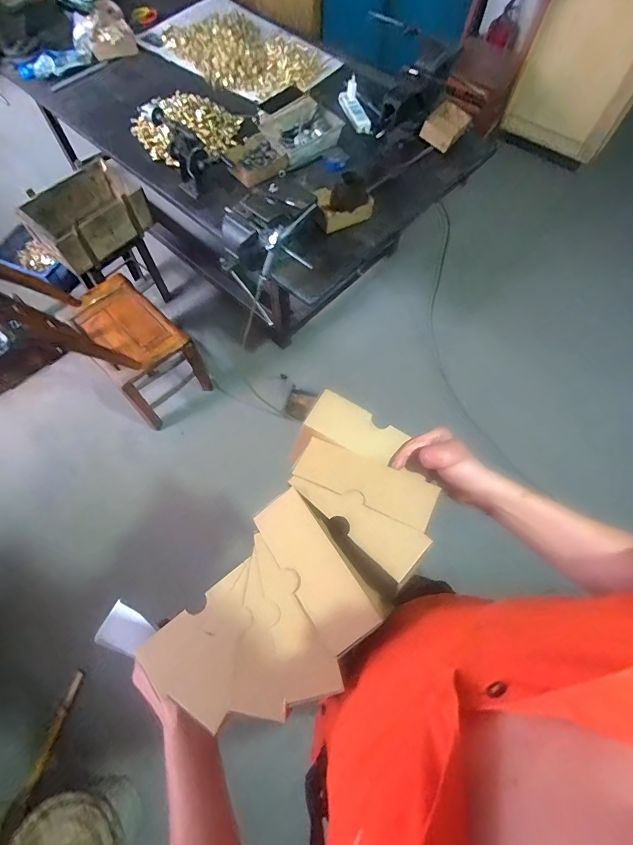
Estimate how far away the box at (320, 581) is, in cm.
39.5
